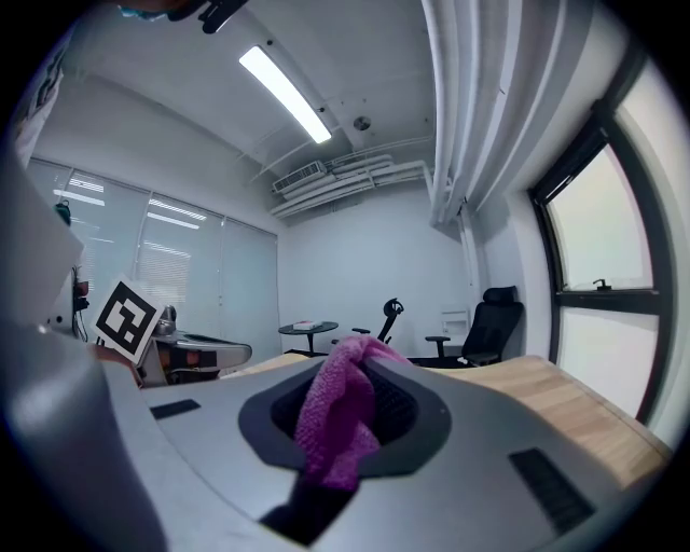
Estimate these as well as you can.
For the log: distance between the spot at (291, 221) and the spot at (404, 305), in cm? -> 261 cm
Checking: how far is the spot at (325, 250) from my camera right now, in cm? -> 269 cm
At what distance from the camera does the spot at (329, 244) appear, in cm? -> 268 cm
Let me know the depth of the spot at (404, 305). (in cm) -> 214 cm
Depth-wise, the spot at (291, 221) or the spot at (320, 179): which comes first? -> the spot at (320, 179)
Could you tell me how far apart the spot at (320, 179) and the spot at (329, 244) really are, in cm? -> 103 cm
